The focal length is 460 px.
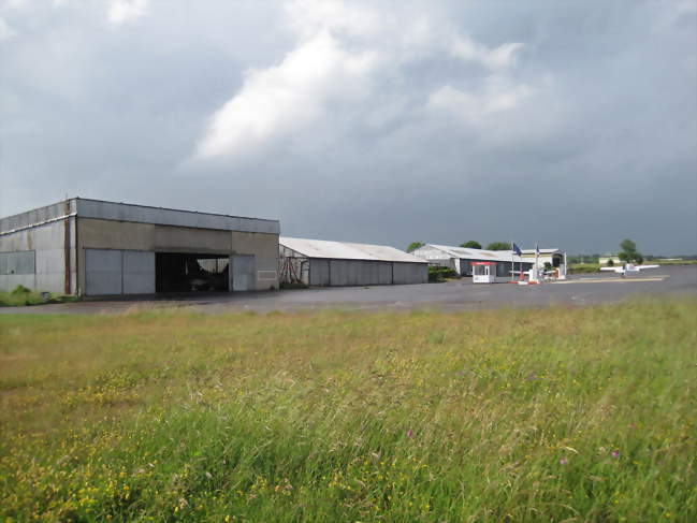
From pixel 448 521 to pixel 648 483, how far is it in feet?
4.81

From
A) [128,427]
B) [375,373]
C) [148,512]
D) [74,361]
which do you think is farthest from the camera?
[74,361]

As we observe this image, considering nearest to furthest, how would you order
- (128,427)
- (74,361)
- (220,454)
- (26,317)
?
(220,454) → (128,427) → (74,361) → (26,317)

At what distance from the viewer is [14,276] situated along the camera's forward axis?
34684 millimetres

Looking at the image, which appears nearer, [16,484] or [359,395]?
[16,484]

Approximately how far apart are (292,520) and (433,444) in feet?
4.32

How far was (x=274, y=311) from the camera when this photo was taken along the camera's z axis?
16580 millimetres

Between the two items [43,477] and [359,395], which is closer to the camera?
[43,477]

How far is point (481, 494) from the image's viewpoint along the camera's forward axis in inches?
116

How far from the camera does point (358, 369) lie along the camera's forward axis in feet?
20.2

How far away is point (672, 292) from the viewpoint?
72.1 ft

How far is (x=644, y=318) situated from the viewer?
438 inches

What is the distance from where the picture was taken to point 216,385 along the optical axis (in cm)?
490

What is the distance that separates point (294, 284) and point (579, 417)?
43.2 metres

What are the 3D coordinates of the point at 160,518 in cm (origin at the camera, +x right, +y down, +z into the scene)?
(-117, 159, 286)

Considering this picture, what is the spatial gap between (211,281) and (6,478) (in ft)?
133

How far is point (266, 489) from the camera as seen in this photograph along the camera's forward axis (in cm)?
309

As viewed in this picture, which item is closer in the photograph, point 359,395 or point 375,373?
point 359,395

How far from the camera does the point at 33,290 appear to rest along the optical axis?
32.1 metres

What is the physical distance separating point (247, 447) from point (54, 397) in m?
3.33

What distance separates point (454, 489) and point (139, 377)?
509cm

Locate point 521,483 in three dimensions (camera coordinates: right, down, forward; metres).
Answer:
(1.14, 1.47, 3.03)

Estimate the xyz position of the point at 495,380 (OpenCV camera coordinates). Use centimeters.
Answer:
(187, 152, 587)
